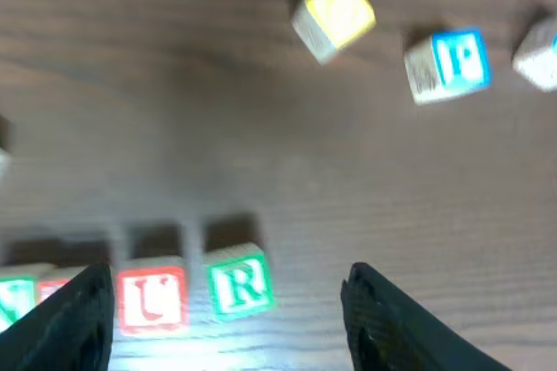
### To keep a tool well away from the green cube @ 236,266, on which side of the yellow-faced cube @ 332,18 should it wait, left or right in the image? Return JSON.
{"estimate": "right"}

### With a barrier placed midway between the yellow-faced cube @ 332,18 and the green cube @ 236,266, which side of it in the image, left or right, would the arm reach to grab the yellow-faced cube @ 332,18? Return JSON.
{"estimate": "right"}

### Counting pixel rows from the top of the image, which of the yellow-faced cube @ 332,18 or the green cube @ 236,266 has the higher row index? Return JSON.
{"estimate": "the green cube"}

